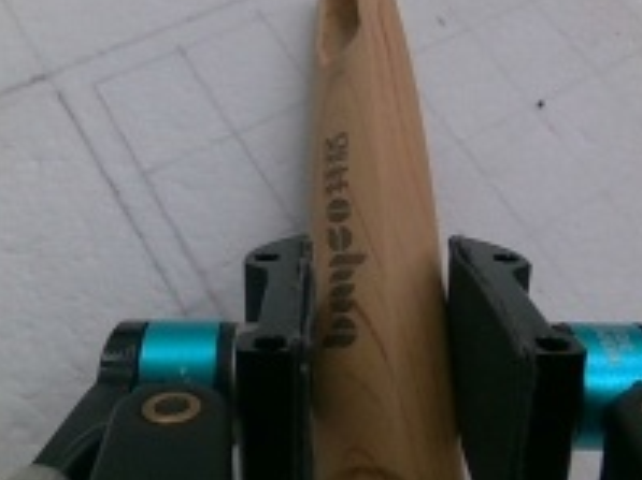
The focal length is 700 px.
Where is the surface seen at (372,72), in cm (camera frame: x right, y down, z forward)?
(0.9, -2.9, 12.2)

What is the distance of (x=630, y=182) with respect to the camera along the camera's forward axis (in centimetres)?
14.7

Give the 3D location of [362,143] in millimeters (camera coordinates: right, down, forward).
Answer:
(6, -15, 109)

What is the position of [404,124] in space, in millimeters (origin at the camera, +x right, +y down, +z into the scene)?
(14, -19, 117)

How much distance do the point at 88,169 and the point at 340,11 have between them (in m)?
0.06

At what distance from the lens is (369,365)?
0.284 feet

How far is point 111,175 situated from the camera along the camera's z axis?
136 mm

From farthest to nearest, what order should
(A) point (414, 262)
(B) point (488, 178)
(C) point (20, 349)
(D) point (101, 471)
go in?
(B) point (488, 178) > (C) point (20, 349) > (A) point (414, 262) > (D) point (101, 471)

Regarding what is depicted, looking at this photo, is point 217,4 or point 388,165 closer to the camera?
point 388,165

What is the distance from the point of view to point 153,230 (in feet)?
0.43

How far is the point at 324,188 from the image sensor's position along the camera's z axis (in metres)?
0.11

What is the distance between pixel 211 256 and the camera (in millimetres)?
130

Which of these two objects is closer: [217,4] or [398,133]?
[398,133]

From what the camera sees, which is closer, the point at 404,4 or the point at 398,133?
the point at 398,133

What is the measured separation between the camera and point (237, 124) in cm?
14.4

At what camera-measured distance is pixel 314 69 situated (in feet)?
0.47

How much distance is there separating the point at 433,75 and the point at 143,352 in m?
0.10

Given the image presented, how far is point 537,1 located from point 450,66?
0.03 meters

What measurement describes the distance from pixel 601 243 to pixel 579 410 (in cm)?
7.4

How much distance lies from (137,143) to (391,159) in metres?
0.06

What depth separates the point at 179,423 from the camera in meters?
0.07

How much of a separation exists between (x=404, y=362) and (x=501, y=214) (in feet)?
0.20

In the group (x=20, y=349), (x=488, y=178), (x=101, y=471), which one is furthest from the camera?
(x=488, y=178)
